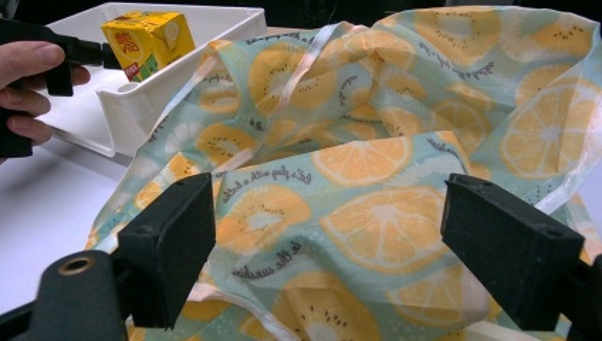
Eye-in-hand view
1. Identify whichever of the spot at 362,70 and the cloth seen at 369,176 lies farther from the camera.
the spot at 362,70
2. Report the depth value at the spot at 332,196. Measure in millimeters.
roughly 143 millimeters
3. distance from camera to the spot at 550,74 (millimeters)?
roughly 170 millimeters
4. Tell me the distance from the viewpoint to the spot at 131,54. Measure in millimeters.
roughly 274 millimeters
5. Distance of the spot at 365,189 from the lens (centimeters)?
roughly 14.1 centimeters
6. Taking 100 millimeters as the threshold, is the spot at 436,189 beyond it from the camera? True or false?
true
